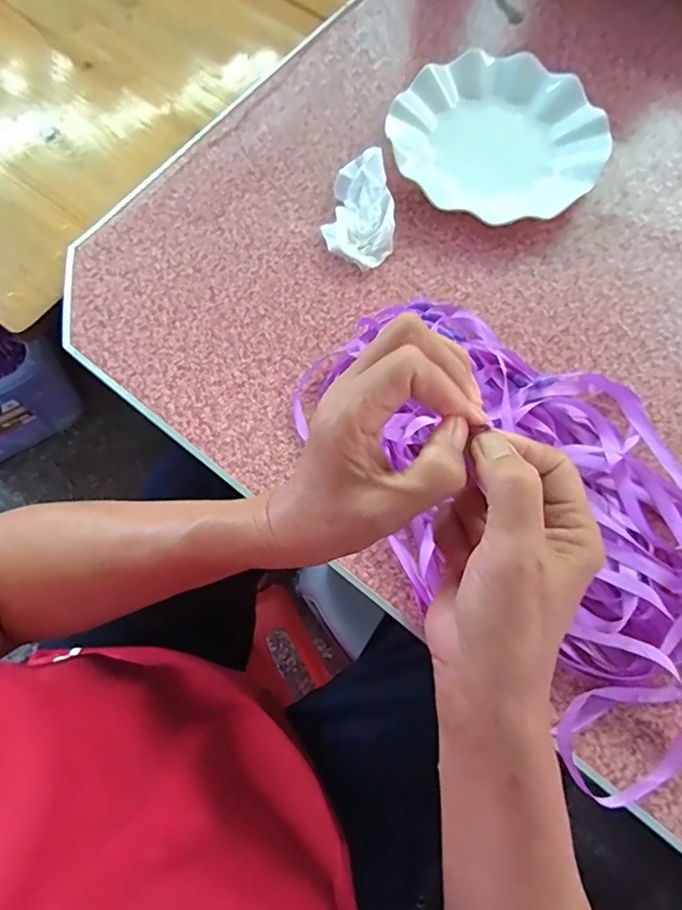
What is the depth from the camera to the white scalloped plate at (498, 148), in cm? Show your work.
Edges: (386, 134), (611, 136)
Actual span across the view: about 20.7 cm
Span in the image = sqrt((611 - 386)^2 + (136 - 134)^2) = 225 px
Focal length: about 520 px
Depth = focal length * actual span / span in the image = 520 * 20.7 / 225 = 47.8 cm
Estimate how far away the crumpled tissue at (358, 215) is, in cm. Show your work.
Edges: (366, 149), (366, 270)
Actual span across the view: about 10.4 cm
Span in the image = 270 - 149 = 121 px
Depth = focal length * actual span / span in the image = 520 * 10.4 / 121 = 44.7 cm
